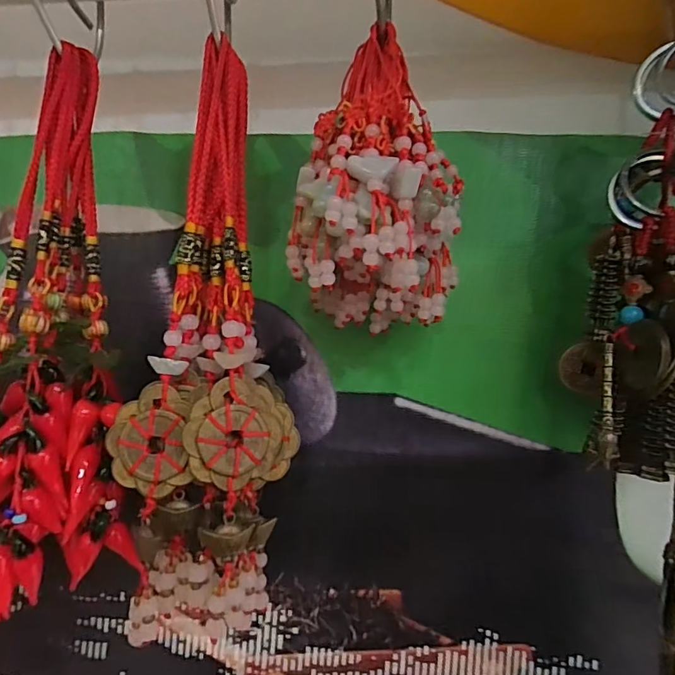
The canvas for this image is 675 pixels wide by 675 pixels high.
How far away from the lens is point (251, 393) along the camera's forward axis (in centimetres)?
16.9

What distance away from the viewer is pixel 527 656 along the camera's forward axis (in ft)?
0.75

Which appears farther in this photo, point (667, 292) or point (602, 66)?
point (602, 66)

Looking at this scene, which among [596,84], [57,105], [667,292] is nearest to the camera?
[667,292]

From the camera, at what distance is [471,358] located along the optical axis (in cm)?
23.0

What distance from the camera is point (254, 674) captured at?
23.7cm

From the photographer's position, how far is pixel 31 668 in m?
0.24

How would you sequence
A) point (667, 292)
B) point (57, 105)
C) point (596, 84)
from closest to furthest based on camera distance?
point (667, 292)
point (57, 105)
point (596, 84)

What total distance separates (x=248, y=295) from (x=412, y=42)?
0.16 metres

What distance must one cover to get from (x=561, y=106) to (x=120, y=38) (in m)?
0.22

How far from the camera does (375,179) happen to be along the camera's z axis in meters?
0.15

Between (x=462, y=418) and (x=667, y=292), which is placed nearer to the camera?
(x=667, y=292)

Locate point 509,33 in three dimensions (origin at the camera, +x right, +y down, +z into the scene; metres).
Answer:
(0.086, -0.153, 0.237)

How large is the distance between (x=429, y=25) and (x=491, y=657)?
0.31 meters

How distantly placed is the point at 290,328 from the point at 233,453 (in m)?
0.09

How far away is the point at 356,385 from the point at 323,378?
0.02m

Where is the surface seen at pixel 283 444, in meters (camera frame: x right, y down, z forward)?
(-0.021, 0.042, 0.184)

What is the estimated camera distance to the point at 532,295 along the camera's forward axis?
0.23 m

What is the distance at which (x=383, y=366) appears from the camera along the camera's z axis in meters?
0.23

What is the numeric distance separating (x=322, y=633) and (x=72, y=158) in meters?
0.24

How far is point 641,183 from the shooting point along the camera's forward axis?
179mm

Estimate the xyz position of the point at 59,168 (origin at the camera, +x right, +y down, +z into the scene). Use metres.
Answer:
(-0.108, -0.066, 0.183)
